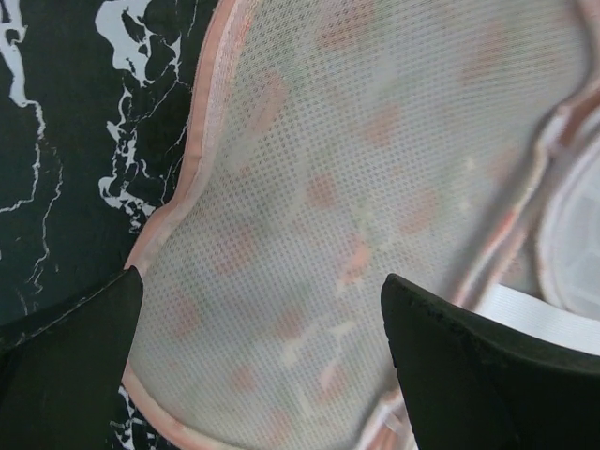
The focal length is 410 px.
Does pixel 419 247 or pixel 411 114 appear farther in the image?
pixel 419 247

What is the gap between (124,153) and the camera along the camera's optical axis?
199mm

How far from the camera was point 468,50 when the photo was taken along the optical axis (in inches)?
7.42

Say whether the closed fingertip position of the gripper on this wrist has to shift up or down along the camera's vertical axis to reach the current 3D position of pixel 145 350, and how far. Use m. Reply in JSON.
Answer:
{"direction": "down", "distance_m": 0.047}

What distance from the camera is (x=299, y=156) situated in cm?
20.2

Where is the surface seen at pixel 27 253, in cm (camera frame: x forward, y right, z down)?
(20.6, -14.8, 1.5)

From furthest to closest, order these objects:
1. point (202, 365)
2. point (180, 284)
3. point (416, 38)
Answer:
1. point (202, 365)
2. point (180, 284)
3. point (416, 38)

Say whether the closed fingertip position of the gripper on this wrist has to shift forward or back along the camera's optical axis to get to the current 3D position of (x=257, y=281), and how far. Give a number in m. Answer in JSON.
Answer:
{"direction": "forward", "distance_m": 0.070}

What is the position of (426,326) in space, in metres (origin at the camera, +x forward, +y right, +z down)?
(0.108, 0.033, 0.026)

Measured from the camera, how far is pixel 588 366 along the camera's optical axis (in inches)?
2.63

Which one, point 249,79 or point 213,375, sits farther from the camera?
point 213,375

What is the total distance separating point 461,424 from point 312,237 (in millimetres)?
140

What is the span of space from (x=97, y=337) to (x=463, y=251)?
0.20 metres

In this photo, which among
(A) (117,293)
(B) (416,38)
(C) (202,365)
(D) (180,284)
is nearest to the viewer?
(A) (117,293)

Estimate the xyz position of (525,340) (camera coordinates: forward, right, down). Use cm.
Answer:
(8.7, 4.6, 2.4)

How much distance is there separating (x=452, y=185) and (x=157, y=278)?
0.16 m

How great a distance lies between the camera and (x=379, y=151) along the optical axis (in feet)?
0.70

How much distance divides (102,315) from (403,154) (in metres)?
0.17

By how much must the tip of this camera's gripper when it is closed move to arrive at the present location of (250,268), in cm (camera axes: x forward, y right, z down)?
(6.5, -1.1, 0.3)

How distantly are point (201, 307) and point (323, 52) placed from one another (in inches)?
5.52

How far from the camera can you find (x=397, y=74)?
0.627ft

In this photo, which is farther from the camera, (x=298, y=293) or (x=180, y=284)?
(x=298, y=293)

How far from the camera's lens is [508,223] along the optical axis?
22.3cm

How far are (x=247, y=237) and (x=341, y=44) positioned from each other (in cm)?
10.2

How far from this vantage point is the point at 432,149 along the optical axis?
0.719 feet

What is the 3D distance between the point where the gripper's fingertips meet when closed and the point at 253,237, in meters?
0.06

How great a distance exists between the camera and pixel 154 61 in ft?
0.62
